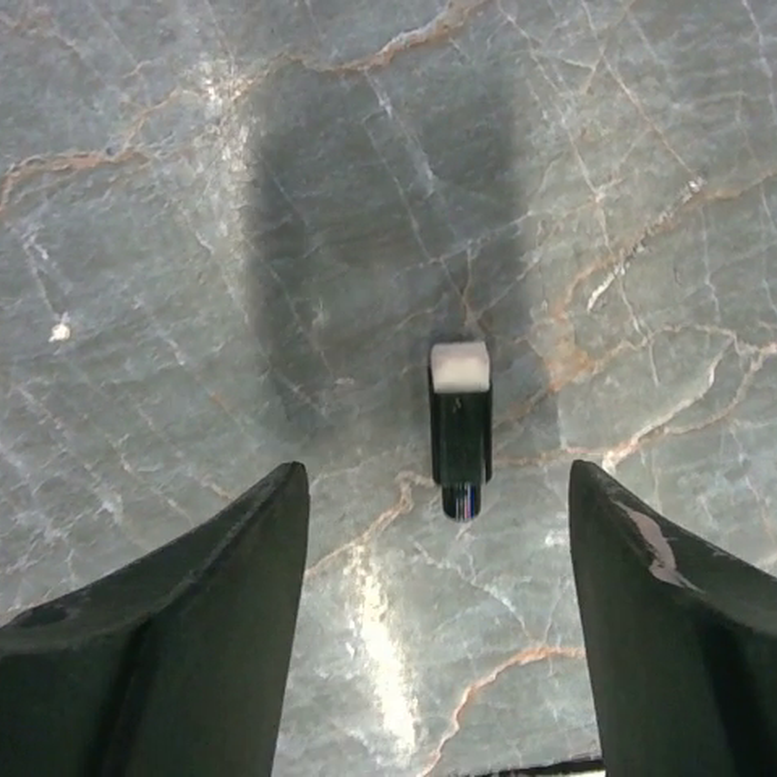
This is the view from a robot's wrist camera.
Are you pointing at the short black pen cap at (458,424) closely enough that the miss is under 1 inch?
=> Yes.
